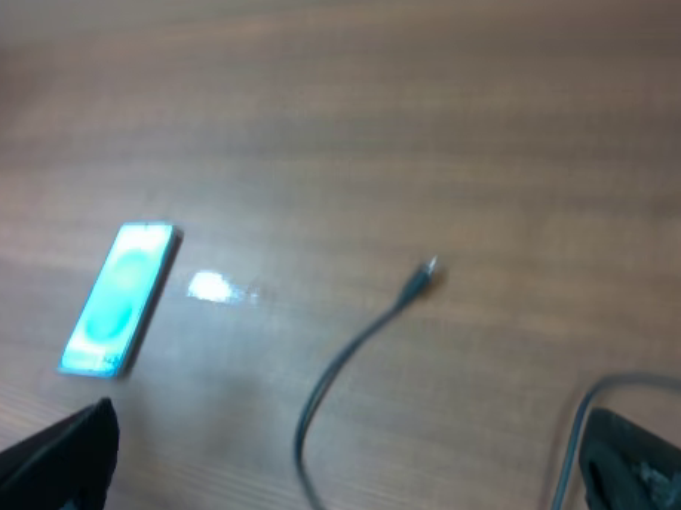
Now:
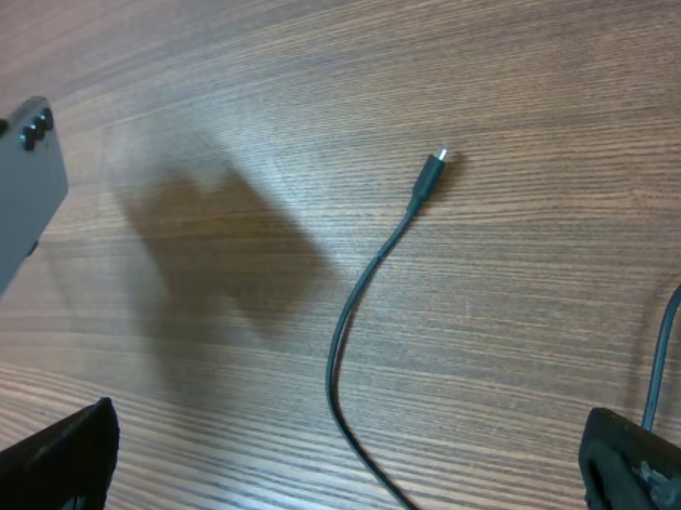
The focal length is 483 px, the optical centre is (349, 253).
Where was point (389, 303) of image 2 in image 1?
[366, 372]
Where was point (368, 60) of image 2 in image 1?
[387, 192]
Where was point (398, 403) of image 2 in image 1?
[357, 457]
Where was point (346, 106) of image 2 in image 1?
[363, 219]
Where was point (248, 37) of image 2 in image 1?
[296, 156]
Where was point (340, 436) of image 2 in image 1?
[296, 481]
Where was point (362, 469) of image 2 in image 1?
out of view
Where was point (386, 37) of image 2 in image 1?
[403, 181]
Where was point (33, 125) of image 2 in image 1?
moved
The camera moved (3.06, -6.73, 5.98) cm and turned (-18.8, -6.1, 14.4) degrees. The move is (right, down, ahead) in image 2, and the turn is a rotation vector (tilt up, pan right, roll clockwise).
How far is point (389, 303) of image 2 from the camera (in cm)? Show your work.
In image 1: (366, 372)
Lens distortion: small
Corrected for the turn = (366, 372) rotated by (18.8, 6.1, -14.4) degrees = (426, 199)
Disparity in y = 199 − 303 = -104 px
Pixels from centre = 199 − 253 = -54 px
Depth = (focal length × move down − pixels from centre × move ahead) ÷ disparity = (483 × (-6.73) − (-54) × 5.98) ÷ (-104) = (-3250.59 − (-322.92)) ÷ (-104) = -2927.67 ÷ (-104) = 28.2 cm
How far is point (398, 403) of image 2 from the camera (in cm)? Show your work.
In image 1: (357, 457)
Lens distortion: small
Corrected for the turn = (357, 457) rotated by (18.8, 6.1, -14.4) degrees = (434, 276)
Disparity in y = 276 − 403 = -127 px
Pixels from centre = 276 − 253 = 23 px
Depth = (focal length × move down − pixels from centre × move ahead) ÷ disparity = (483 × (-6.73) − 23 × 5.98) ÷ (-127) = (-3250.59 − 137.54) ÷ (-127) = -3388.13 ÷ (-127) = 26.7 cm
